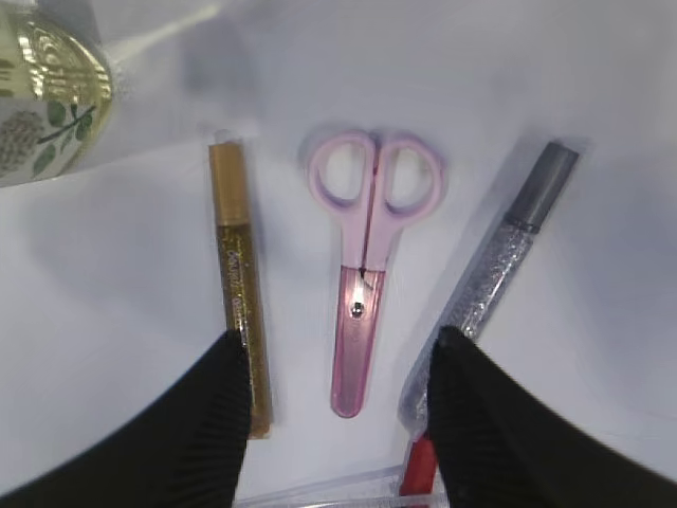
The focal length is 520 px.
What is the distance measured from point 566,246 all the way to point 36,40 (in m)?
0.212

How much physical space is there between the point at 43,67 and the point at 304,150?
0.314ft

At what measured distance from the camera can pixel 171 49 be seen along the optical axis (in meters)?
0.212

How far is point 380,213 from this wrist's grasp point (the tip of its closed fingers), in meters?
0.097

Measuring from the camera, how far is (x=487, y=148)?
201 mm

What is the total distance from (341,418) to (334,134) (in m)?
0.125

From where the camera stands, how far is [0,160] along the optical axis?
0.576 ft

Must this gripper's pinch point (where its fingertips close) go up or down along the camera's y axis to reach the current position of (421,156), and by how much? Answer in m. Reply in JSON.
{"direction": "up", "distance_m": 0.056}

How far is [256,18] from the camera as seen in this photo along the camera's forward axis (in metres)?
0.205

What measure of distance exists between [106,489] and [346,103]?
16.7cm

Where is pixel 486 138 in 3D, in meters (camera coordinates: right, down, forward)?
(0.056, -0.037, 0.200)

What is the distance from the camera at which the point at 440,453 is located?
11.0 centimetres

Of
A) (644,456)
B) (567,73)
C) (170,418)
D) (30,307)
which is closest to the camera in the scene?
(170,418)

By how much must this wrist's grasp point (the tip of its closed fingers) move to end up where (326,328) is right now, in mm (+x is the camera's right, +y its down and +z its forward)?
(-5, 16, 105)

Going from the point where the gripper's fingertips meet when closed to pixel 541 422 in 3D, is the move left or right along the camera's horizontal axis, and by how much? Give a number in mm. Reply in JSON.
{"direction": "right", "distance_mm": 31}

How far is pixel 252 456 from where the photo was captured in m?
0.245

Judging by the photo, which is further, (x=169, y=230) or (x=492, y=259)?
(x=169, y=230)

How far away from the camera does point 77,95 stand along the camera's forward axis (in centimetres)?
19.4

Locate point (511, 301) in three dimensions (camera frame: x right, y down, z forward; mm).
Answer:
(69, 27, 212)

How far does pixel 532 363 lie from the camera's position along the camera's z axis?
0.707 ft

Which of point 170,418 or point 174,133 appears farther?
point 174,133

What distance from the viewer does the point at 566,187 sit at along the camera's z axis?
19.9cm

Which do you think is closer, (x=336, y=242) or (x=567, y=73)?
(x=567, y=73)

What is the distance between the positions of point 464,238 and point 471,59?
68 mm

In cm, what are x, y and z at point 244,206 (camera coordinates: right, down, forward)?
(-3.9, -1.1, 21.3)

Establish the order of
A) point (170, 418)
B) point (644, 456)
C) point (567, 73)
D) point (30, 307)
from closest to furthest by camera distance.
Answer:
point (170, 418) → point (567, 73) → point (644, 456) → point (30, 307)

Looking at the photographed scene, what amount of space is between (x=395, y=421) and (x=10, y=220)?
196 mm
